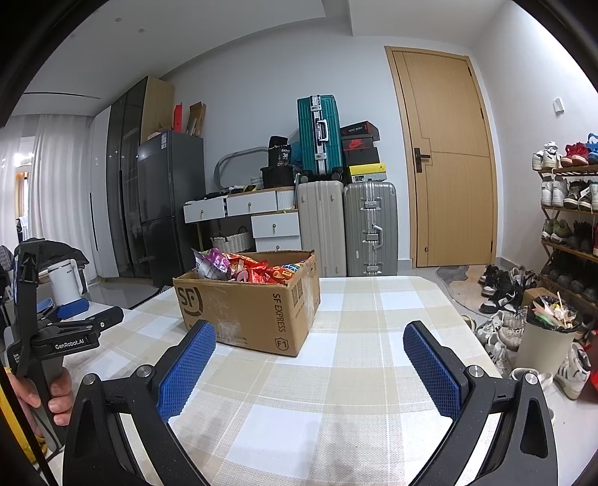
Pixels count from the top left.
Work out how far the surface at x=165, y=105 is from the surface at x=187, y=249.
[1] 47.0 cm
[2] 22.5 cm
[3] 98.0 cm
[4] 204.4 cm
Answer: 4
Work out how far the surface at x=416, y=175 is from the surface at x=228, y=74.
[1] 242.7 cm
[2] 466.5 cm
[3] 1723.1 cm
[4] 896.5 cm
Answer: 1
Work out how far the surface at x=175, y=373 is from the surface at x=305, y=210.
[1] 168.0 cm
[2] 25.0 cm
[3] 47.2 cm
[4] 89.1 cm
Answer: 1
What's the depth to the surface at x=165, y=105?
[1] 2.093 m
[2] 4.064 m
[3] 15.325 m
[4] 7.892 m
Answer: 1
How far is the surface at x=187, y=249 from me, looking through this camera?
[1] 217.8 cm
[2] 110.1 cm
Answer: 1
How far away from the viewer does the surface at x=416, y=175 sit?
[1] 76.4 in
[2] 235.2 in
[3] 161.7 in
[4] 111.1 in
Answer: 1
